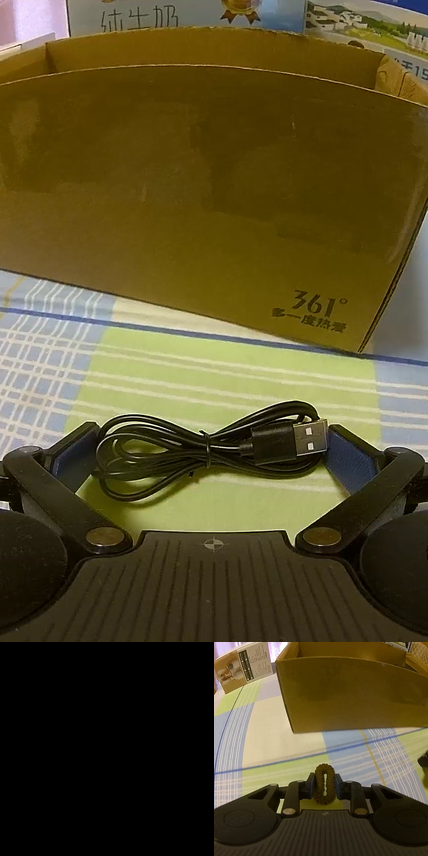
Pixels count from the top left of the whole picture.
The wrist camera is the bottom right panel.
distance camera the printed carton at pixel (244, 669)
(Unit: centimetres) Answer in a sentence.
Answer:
The printed carton at pixel (244, 669) has a depth from the camera of 25.7 centimetres.
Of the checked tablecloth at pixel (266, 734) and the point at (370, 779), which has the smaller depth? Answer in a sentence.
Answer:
Looking at the checked tablecloth at pixel (266, 734) and the point at (370, 779), the camera sits closer to the point at (370, 779).
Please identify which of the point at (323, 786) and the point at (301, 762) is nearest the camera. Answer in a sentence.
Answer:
Comparing how far the point at (323, 786) and the point at (301, 762) are from the camera, the nearer is the point at (323, 786).
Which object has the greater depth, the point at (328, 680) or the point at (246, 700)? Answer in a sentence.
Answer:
Looking at the point at (328, 680) and the point at (246, 700), the one further back is the point at (246, 700).
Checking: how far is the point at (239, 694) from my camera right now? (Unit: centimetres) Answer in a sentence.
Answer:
The point at (239, 694) sits 27.5 centimetres from the camera.
